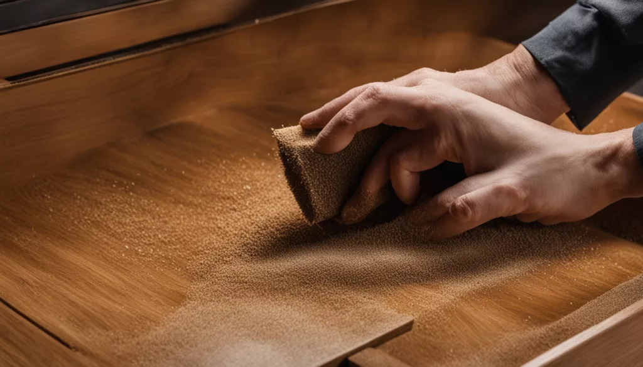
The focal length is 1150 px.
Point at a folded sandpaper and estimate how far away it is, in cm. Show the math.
Pixel: (326, 170)
Edges: (289, 184), (394, 130)
Size in pixels = √((394 − 289)² + (184 − 130)²) = 118 px
Real size ≈ 8.0 cm
Distance = focal length × real size / size in pixels = 1150 × 8.0 / 118 = 78.0 cm
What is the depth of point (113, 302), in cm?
71.2
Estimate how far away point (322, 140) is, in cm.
76.5
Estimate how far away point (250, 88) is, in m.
1.00
